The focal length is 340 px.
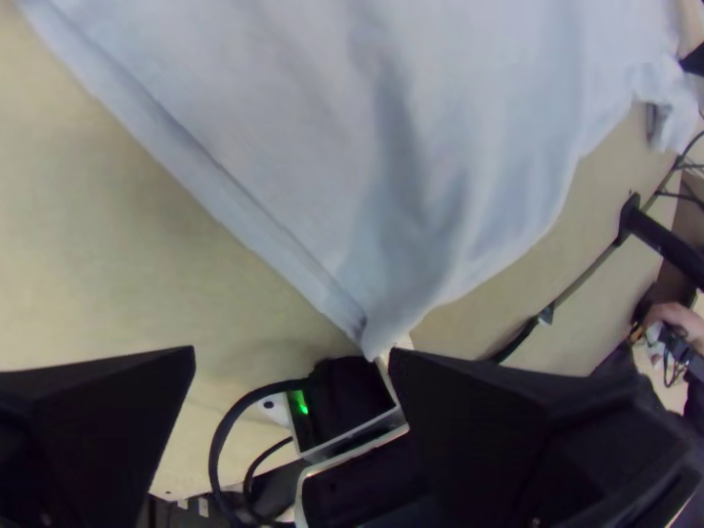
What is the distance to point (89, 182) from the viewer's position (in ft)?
0.37

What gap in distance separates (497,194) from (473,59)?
84 millimetres

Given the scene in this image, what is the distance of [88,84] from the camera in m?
0.09

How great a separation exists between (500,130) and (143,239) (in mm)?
202

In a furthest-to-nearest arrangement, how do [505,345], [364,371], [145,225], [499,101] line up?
[505,345] > [364,371] > [499,101] > [145,225]

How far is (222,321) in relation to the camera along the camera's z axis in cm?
17.6

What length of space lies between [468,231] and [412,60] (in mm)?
108

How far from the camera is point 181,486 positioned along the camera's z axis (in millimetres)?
265

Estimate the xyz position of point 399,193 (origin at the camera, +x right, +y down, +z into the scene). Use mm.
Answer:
(25, -37, 172)

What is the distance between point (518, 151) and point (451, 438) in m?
0.18

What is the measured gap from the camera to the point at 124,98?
103 millimetres

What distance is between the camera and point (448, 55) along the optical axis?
0.14m

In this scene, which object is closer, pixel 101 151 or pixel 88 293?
pixel 101 151

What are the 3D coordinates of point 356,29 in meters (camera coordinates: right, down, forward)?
(0.007, -0.102, 0.123)

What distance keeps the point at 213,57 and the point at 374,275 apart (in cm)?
14.1

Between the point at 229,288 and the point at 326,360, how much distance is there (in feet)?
0.28

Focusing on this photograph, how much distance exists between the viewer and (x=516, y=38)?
14.7 centimetres

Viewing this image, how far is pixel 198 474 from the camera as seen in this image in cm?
25.8

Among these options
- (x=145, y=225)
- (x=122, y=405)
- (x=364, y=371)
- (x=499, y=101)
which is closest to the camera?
(x=122, y=405)

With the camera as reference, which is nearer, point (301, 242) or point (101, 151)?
point (101, 151)

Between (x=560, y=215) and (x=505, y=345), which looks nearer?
(x=560, y=215)

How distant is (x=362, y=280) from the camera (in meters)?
0.19

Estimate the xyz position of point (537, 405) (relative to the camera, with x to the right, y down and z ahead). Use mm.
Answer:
(35, 24, 50)
